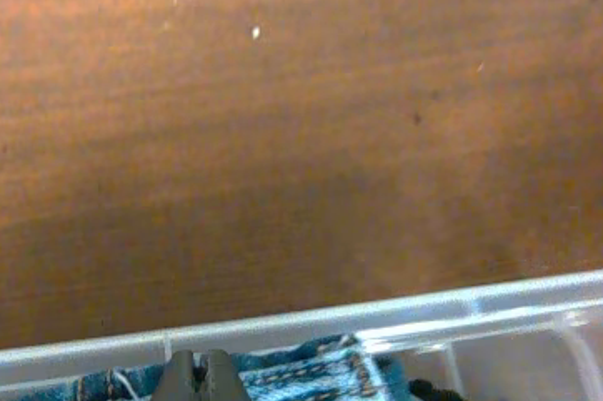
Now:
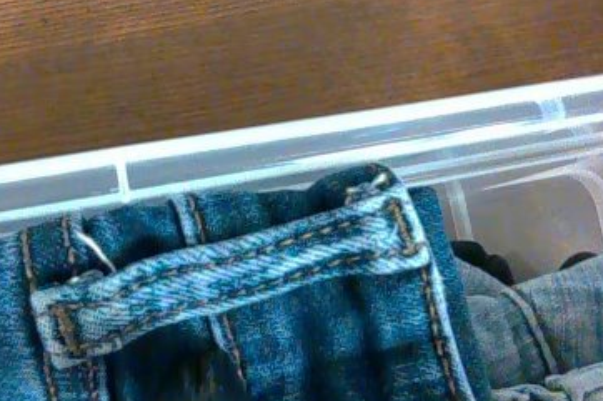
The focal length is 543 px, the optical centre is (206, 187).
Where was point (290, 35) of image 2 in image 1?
[300, 202]
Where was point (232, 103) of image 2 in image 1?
[250, 258]
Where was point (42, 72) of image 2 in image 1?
[95, 228]
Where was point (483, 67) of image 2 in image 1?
[466, 231]
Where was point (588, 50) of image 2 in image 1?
[557, 219]
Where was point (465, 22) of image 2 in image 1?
[448, 193]
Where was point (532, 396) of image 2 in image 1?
out of view
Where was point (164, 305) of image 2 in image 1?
out of view
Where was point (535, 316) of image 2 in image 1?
out of view
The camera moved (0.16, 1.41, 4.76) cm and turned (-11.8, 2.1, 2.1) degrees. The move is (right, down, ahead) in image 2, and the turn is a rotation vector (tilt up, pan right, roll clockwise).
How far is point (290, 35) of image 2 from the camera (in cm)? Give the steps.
In image 1: (300, 202)
Lens distortion: small
Corrected for the turn = (300, 202) rotated by (11.8, -2.1, -2.1) degrees = (279, 86)
Disparity in y = 86 - 35 = 51 px
Pixels from centre = 86 - 187 = -101 px
Depth = (focal length × move down - pixels from centre × move ahead) / disparity = (543 × 1.41 - (-101) × 4.76) / 51 = (765.63 - (-480.76)) / 51 = 1246.39 / 51 = 24.4 cm
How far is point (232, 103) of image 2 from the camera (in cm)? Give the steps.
In image 1: (250, 258)
Lens distortion: small
Corrected for the turn = (250, 258) rotated by (11.8, -2.1, -2.1) degrees = (230, 144)
Disparity in y = 144 - 103 = 41 px
Pixels from centre = 144 - 187 = -43 px
Depth = (focal length × move down - pixels from centre × move ahead) / disparity = (543 × 1.41 - (-43) × 4.76) / 41 = (765.63 - (-204.68)) / 41 = 970.31 / 41 = 23.7 cm
